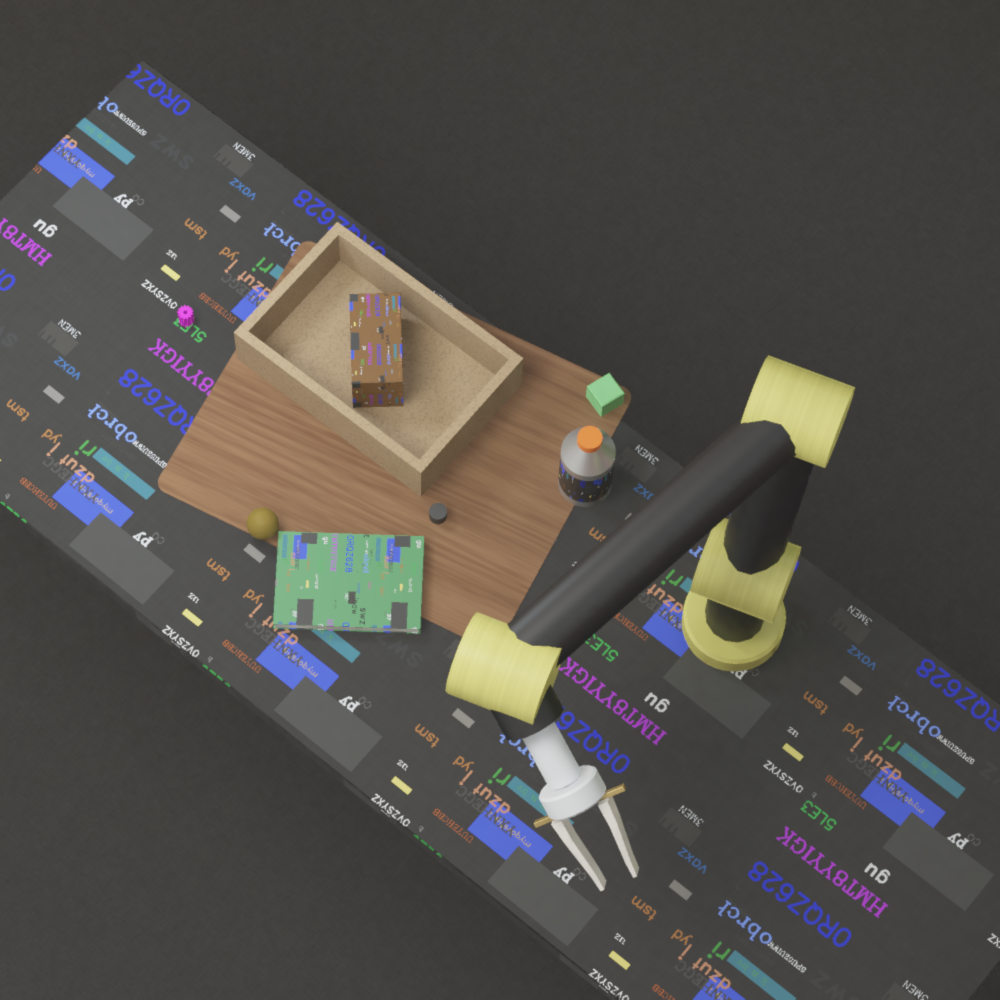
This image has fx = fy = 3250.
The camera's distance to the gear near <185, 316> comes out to 4.10m.
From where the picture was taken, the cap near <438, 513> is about 4.01m away.
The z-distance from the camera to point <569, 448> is 3.95m.
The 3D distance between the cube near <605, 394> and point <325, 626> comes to 0.46m.
